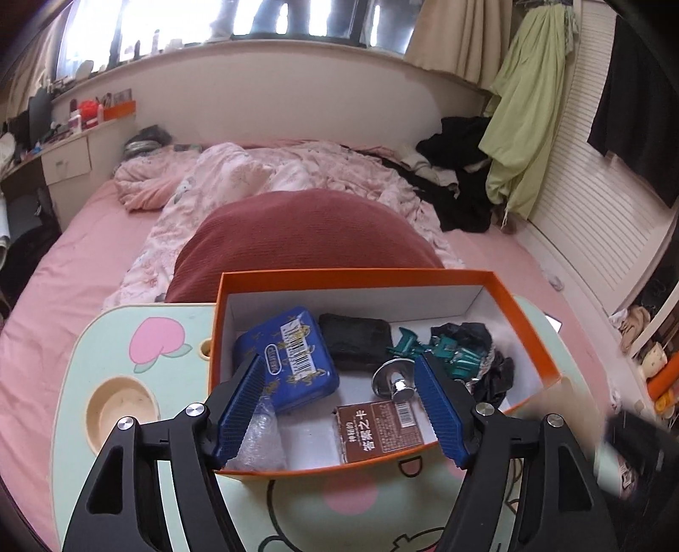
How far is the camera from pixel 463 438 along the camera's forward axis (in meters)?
0.063

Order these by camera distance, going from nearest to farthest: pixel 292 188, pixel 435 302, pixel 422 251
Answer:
pixel 435 302 → pixel 422 251 → pixel 292 188

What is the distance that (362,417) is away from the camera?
5.79 inches

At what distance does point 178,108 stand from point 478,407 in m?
1.458

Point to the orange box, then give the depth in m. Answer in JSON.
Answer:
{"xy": [526, 323], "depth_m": 0.183}

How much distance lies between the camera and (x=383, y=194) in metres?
0.799

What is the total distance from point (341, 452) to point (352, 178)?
87.5 centimetres

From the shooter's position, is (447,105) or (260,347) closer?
(260,347)

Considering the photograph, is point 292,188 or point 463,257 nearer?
point 292,188

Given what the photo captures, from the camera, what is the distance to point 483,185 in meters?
0.963

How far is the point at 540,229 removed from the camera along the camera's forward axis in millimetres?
820

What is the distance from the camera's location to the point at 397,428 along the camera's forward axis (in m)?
0.144

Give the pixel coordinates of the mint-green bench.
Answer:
(106, 340)

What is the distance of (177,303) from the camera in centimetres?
21.7

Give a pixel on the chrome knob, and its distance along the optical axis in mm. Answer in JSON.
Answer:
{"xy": [393, 378], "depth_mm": 165}

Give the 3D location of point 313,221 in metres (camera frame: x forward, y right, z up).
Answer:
(0.276, -0.028, 0.072)

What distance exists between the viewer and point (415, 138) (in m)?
1.177

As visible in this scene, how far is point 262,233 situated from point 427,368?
21.5 centimetres

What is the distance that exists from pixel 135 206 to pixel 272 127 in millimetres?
750

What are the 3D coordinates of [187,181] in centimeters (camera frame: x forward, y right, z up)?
(54.5, -38.5, 27.3)
